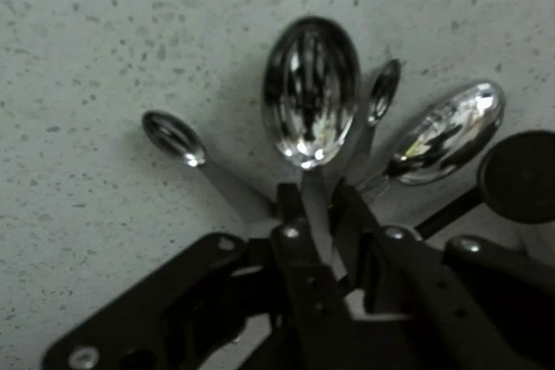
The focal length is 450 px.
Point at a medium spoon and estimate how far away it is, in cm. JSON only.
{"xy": [448, 133], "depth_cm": 15.3}
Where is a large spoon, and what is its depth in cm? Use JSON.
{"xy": [311, 90], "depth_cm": 13.5}
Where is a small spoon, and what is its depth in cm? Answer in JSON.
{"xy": [173, 137], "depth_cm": 14.4}
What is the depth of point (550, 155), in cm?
14.4
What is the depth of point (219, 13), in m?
0.130
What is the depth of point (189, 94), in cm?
14.3
